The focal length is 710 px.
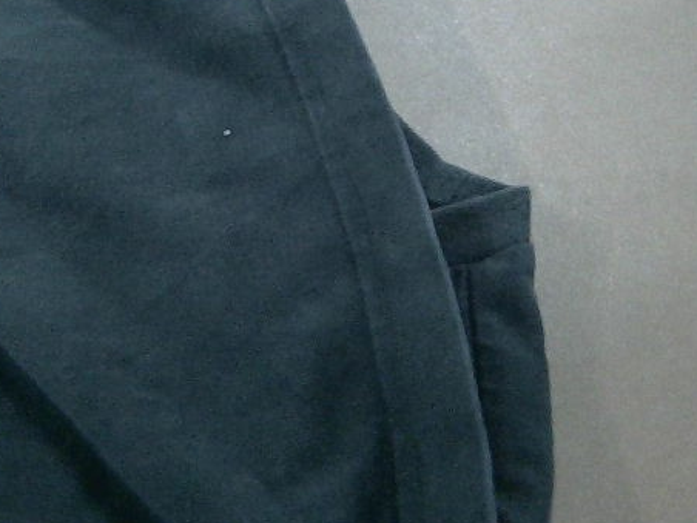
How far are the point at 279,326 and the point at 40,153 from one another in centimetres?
9.7

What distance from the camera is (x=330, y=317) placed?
176 millimetres

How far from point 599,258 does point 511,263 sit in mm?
25

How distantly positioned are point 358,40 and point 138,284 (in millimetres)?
91

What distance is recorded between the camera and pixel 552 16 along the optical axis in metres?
0.225

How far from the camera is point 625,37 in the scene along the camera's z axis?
21.8 centimetres

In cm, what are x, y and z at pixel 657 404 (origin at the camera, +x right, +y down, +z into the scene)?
(7.1, 3.3, 17.1)

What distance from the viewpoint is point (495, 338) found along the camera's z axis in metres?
0.172

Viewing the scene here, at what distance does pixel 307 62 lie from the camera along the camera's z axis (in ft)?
0.661

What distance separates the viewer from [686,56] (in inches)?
8.34

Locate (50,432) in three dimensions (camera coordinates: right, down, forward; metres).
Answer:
(-0.074, 0.042, 0.174)

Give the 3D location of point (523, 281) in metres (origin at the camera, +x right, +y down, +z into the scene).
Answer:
(0.043, 0.005, 0.179)

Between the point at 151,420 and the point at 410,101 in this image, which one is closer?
the point at 151,420

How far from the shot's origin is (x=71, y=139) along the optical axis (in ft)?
0.696

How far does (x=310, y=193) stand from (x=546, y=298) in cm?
6.6

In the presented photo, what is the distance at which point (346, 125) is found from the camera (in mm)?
192

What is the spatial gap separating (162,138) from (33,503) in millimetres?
104

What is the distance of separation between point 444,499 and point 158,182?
0.375ft

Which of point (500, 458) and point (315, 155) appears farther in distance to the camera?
point (315, 155)

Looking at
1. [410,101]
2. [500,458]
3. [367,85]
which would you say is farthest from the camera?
[410,101]

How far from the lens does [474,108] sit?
214 mm

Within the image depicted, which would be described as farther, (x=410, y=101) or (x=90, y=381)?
(x=410, y=101)

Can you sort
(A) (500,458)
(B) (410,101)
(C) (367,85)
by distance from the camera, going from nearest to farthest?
(A) (500,458)
(C) (367,85)
(B) (410,101)
